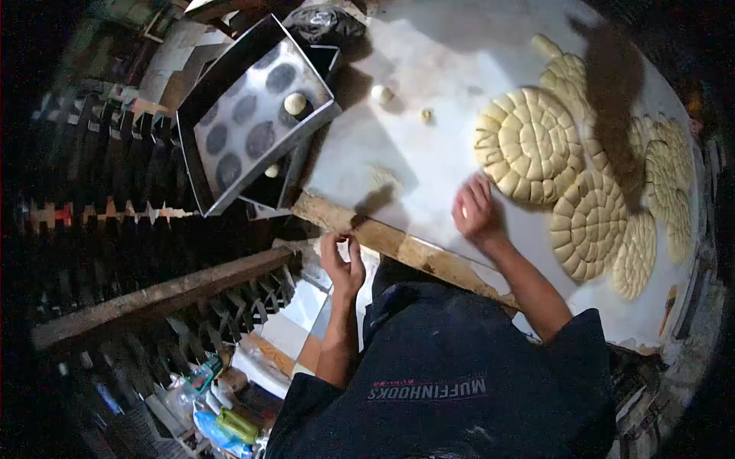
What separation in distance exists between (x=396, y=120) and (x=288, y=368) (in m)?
2.211

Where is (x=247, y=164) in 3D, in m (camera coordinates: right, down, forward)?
(-0.297, -0.145, 0.475)

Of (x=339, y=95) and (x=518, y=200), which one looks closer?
(x=518, y=200)

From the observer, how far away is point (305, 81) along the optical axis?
17.30 inches

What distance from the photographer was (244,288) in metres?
1.111

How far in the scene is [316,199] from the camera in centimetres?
53.1

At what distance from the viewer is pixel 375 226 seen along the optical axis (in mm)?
511

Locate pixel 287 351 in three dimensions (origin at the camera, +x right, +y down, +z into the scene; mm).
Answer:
(-771, 1108, 1764)

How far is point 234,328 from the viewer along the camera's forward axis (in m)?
1.049

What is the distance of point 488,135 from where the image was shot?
43.1cm

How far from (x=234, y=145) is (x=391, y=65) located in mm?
426

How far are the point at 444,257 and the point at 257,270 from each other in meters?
1.127

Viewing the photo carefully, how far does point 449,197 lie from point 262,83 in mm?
523

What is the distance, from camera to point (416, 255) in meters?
0.503

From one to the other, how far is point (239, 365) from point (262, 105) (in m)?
2.425

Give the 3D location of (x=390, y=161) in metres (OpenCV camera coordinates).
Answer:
(0.033, -0.138, 0.489)

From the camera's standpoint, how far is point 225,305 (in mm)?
934

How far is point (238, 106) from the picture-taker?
1.542 feet

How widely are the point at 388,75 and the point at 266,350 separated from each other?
2203 millimetres
